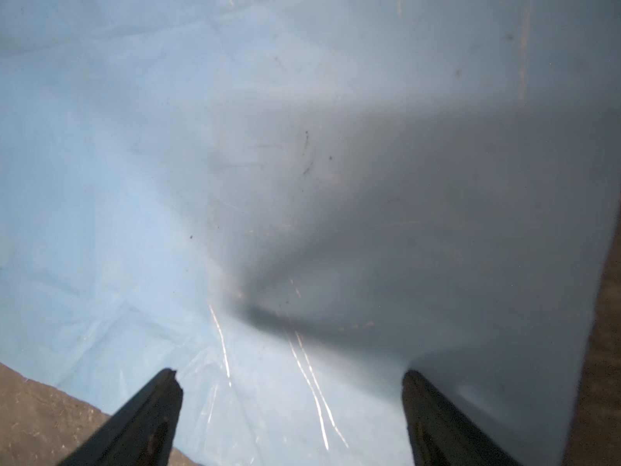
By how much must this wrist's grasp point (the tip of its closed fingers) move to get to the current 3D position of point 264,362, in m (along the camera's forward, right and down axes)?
(0.024, -0.016, 0.005)

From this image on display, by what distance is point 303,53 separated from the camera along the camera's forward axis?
0.09 meters

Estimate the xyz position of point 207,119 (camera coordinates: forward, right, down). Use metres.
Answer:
(0.107, -0.044, -0.044)

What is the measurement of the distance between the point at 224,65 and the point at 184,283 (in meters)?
0.09

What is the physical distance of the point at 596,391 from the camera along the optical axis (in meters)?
0.08

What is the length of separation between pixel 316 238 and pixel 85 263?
0.14 m

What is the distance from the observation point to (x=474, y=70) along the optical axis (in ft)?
0.26

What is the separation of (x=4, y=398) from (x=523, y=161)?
1.296 ft

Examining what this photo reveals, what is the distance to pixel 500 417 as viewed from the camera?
0.300ft

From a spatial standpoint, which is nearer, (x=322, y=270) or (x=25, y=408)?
(x=322, y=270)

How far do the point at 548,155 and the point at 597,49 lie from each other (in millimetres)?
25

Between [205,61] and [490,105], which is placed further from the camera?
[205,61]

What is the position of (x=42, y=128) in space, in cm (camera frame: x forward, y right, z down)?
(14.1, -15.5, -5.6)

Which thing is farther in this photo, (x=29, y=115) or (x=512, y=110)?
(x=29, y=115)

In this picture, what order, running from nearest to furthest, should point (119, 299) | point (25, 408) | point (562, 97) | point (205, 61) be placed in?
1. point (562, 97)
2. point (205, 61)
3. point (119, 299)
4. point (25, 408)

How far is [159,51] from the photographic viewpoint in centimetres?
10.9

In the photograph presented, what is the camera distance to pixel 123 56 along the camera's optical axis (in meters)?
0.12

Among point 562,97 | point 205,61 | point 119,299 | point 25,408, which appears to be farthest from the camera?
point 25,408

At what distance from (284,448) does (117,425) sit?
8.3 centimetres

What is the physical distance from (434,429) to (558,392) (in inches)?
1.65

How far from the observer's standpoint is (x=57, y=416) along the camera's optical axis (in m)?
0.19

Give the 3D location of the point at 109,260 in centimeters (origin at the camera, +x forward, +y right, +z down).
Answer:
(13.8, -11.2, 1.4)

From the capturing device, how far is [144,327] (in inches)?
5.44

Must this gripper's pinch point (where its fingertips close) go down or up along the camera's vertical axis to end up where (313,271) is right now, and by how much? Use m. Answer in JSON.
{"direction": "up", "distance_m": 0.036}

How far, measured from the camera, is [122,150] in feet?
0.41

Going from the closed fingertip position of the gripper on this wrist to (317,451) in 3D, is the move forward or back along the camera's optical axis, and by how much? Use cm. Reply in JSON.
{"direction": "forward", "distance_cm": 2.2}

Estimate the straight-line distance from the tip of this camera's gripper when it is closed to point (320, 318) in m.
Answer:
0.02
